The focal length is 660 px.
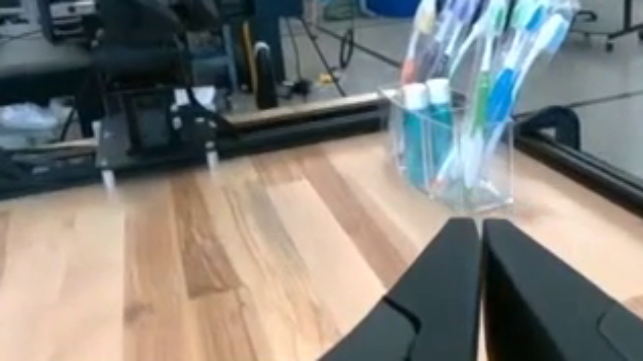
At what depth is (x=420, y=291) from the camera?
3.06 inches

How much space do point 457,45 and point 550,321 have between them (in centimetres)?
60.7

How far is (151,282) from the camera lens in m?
0.526

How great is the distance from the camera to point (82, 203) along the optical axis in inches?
27.30

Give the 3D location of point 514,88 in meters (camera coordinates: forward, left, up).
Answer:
(0.540, -0.164, 0.078)

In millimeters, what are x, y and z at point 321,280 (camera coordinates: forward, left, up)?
(497, -2, -73)

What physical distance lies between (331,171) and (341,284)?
234 millimetres

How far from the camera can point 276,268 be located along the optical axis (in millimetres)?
522

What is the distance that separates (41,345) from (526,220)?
0.370m

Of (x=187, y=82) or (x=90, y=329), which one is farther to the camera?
(x=187, y=82)

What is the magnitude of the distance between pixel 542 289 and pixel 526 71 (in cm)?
48.8

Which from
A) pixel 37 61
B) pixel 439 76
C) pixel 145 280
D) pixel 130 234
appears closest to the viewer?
pixel 145 280

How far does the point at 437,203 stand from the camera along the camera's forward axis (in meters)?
0.599

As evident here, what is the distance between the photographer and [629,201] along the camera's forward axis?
0.538 m

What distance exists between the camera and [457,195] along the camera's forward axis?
59.4cm

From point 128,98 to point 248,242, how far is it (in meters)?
0.258

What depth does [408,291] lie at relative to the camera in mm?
78

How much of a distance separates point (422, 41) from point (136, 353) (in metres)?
0.390

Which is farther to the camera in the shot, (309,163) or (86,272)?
(309,163)

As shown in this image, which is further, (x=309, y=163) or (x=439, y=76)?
(x=309, y=163)

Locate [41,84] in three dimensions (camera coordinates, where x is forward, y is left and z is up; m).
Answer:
(1.089, 0.431, 0.153)

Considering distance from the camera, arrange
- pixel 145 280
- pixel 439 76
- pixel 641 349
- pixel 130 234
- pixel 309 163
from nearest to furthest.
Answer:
1. pixel 641 349
2. pixel 145 280
3. pixel 130 234
4. pixel 439 76
5. pixel 309 163

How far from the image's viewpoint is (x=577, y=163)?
23.85 inches
